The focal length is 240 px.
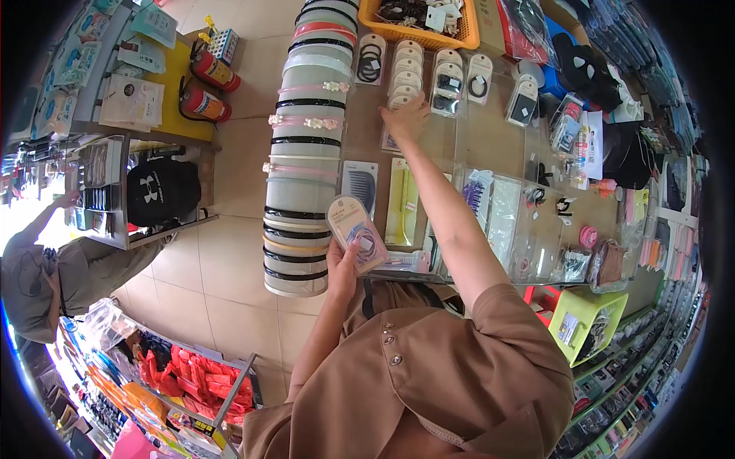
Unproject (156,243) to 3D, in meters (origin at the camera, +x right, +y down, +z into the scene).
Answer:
(-1.218, 0.083, 1.036)

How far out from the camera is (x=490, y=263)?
0.868 feet

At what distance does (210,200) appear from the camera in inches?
48.14

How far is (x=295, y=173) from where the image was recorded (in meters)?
0.400

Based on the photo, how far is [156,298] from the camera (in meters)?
1.397

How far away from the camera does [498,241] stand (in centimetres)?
58.8

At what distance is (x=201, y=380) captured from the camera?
117.3cm

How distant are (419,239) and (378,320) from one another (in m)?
0.277

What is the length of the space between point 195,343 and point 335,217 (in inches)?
77.89

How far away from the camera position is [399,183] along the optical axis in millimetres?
542

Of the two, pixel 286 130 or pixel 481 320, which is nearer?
pixel 481 320

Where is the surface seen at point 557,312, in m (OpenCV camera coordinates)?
(1.111, 0.457, 0.892)

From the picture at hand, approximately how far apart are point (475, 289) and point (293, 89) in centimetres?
44.0

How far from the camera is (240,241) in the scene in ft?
4.207

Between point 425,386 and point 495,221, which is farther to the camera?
point 495,221

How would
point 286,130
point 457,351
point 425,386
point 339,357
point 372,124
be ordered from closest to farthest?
point 425,386
point 457,351
point 339,357
point 286,130
point 372,124

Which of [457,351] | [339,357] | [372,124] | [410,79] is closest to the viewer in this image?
[457,351]

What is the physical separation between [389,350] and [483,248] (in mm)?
183

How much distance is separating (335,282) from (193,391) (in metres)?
1.779

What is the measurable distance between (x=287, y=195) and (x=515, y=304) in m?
0.390

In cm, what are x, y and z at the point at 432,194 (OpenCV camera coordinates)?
(12.1, -5.7, 36.3)

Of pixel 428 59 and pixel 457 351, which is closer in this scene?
pixel 457 351

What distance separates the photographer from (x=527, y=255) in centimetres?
58.7
